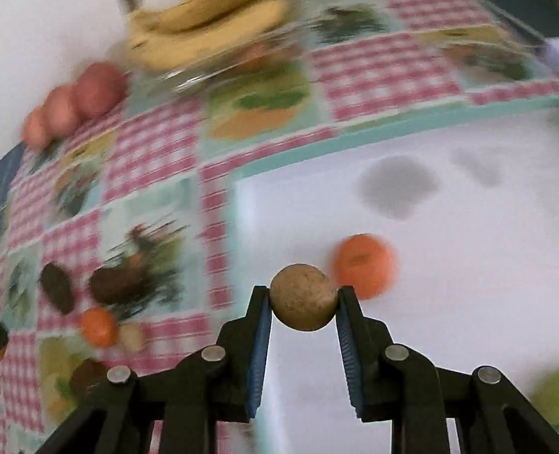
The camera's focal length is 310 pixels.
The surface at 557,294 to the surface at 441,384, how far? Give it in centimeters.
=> 16.1 centimeters
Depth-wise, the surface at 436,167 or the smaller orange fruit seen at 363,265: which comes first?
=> the smaller orange fruit seen at 363,265
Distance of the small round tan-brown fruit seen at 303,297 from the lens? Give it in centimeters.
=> 10.6 centimeters
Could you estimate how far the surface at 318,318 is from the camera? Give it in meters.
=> 0.107 meters
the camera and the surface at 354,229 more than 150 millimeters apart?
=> yep
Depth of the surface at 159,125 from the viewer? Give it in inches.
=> 12.1 inches
